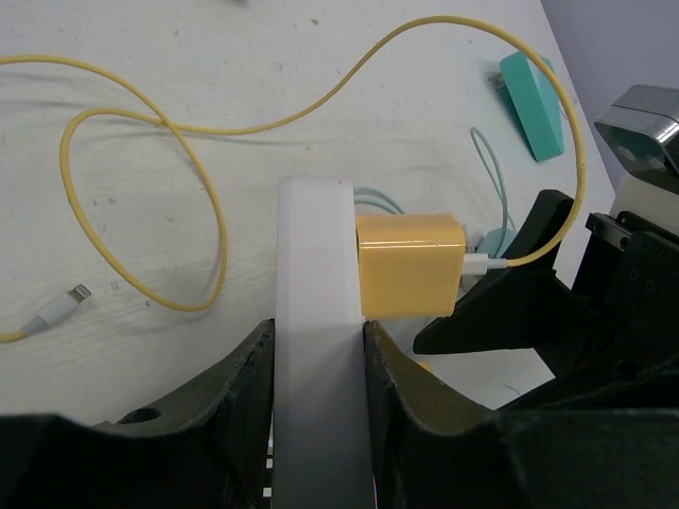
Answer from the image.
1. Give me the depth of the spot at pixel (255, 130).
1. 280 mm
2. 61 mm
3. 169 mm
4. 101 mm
1
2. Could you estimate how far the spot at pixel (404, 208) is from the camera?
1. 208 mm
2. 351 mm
2
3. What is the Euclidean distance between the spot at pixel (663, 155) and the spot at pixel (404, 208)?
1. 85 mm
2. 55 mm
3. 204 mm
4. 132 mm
3
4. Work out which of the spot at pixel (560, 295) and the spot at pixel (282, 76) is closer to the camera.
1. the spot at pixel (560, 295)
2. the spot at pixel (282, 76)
1
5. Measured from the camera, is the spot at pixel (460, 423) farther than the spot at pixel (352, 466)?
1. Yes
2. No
2
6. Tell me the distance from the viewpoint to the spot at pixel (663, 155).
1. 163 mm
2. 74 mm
1
